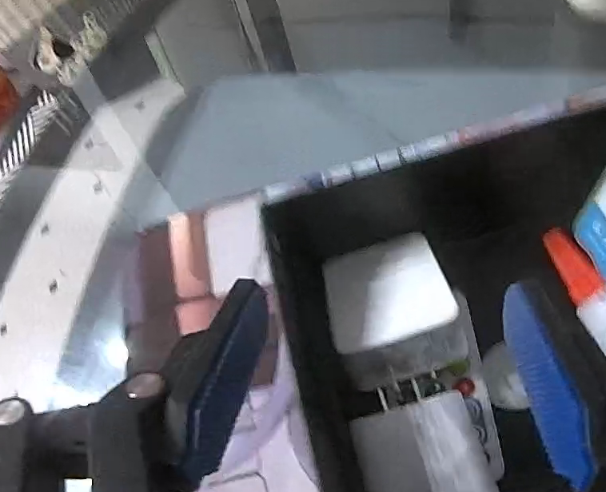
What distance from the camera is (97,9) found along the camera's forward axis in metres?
0.899

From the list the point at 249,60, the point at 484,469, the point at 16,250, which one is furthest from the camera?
the point at 249,60

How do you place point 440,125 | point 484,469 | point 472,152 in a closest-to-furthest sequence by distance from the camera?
point 484,469 < point 472,152 < point 440,125

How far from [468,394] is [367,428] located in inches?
1.88

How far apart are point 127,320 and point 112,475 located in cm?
19.8

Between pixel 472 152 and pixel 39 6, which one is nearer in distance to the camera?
pixel 472 152

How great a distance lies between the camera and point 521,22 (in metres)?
0.305

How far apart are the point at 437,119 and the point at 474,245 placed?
0.100 metres

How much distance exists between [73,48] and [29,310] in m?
0.868

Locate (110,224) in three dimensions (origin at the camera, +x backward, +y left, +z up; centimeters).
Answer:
(-29.6, 12.3, 0.9)

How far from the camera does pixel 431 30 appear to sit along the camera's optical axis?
0.328 m

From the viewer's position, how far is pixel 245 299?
0.116 metres

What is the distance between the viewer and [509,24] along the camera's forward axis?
0.308 m

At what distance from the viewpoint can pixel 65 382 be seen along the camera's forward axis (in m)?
0.244

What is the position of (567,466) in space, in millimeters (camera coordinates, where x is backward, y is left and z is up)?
(-70, -43, -41)

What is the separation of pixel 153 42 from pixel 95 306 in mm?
265

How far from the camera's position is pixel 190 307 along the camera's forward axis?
24.4cm

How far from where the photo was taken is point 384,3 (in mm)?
361

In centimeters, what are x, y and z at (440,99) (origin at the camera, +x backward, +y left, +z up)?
(-28.9, -8.5, 9.1)

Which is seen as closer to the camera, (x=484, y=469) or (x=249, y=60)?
(x=484, y=469)

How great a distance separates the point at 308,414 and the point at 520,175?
0.125 meters

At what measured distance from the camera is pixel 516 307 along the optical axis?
10.8cm

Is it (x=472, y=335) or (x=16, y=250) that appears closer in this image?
(x=472, y=335)
